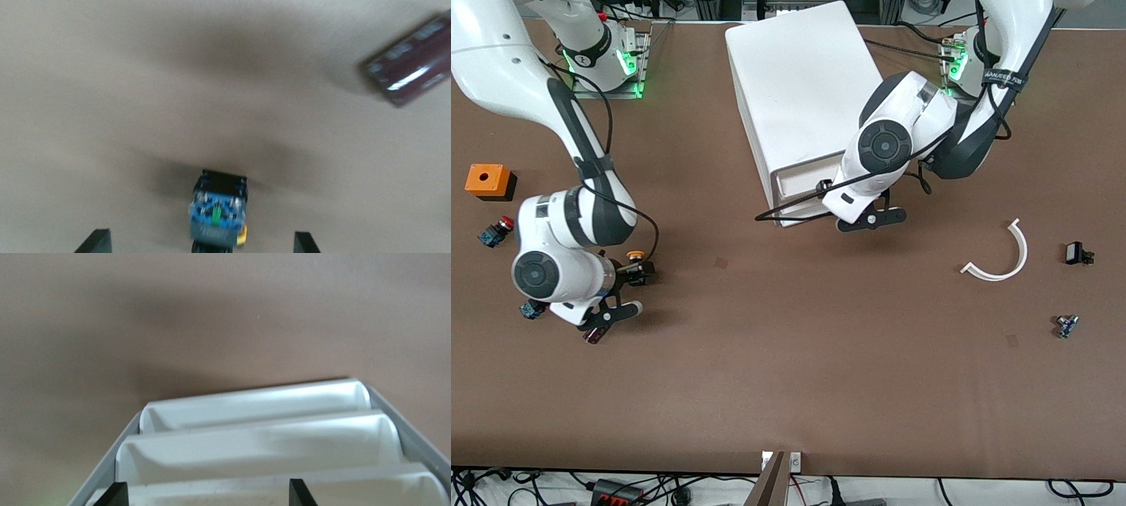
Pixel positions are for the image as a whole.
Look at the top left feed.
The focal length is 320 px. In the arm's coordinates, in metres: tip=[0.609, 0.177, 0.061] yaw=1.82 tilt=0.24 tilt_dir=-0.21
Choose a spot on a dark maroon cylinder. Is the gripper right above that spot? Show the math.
Dark maroon cylinder: pixel (426, 59)
Where the gripper would land: (214, 198)
Gap right in the picture ≈ 0.110 m
Gap up in the picture ≈ 0.089 m
Picture right, in the arm's axes = (cos(yaw), sin(yaw)) = (cos(1.82), sin(1.82)) = (-0.247, 0.969)
Picture up, in the arm's axes = (-sin(yaw), cos(yaw)) = (-0.969, -0.247)
Move = gap right × picture right + gap up × picture up = 0.110 × (-0.247, 0.969) + 0.089 × (-0.969, -0.247) = (-0.113, 0.085) m
New position = tip + move = (0.609, 0.177) + (-0.113, 0.085) = (0.496, 0.262) m
Distance to move = √((-0.113)² + 0.085²) = 0.141 m
Lined up (within 0.02 m)? 0.141 ≥ 0.02, so no
